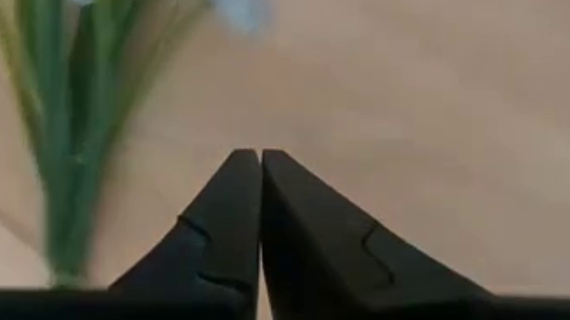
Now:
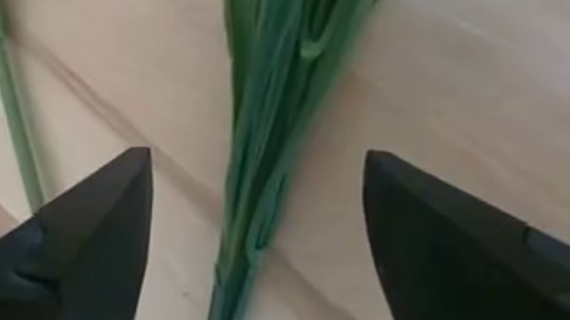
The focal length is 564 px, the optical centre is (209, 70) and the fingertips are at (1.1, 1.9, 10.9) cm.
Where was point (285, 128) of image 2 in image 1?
[73, 203]
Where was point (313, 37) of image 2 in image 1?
[78, 151]
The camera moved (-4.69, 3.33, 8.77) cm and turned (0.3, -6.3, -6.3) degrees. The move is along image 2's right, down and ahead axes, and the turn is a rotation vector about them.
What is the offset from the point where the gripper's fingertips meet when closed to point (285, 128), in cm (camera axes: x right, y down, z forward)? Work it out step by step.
Match in image 1: (73, 203)
Lens distortion: small
Without the rotation = (73, 203) rotated by (-0.3, 6.3, 6.3) degrees = (123, 191)
Disparity in x = 123 - 285 = -162 px
Pixels from centre = 123 - 209 = -86 px
Depth = (focal length * move right - pixels from centre * move ahead) / disparity = (564 * (-4.69) - (-86) * 8.77) / (-162) = (-2645.16 - (-754.22)) / (-162) = -1890.94 / (-162) = 11.7 cm
Right of the camera = (x - centre x) * depth / focal length = (285 - 209) * 11.7 / 564 = 1.6 cm
Down from the camera = (y - centre y) * depth / focal length = (128 - 70) * 11.7 / 564 = 1.2 cm
From the fingertips = (right, down, depth) - fingertips = (1.6, 1.2, 11.7) - (1.1, 1.9, 10.9) = (0.5, -0.7, 0.8) cm
Between the fingers? maybe
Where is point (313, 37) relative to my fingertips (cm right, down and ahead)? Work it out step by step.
Match in image 1: (78, 151)
Lens distortion: small
Without the rotation = (78, 151) rotated by (-0.3, 6.3, 6.3) degrees = (134, 141)
Disparity in x = 134 - 313 = -179 px
Pixels from centre = 134 - 209 = -75 px
Depth = (focal length * move right - pixels from centre * move ahead) / disparity = (564 * (-4.69) - (-75) * 8.77) / (-179) = (-2645.16 - (-657.75)) / (-179) = -1987.41 / (-179) = 11.1 cm
Right of the camera = (x - centre x) * depth / focal length = (313 - 209) * 11.1 / 564 = 2.0 cm
Down from the camera = (y - centre y) * depth / focal length = (37 - 70) * 11.1 / 564 = -0.6 cm
From the fingertips = (right, down, depth) - fingertips = (2.0, -0.6, 11.1) - (1.1, 1.9, 10.9) = (0.9, -2.5, 0.2) cm
Between the fingers? no
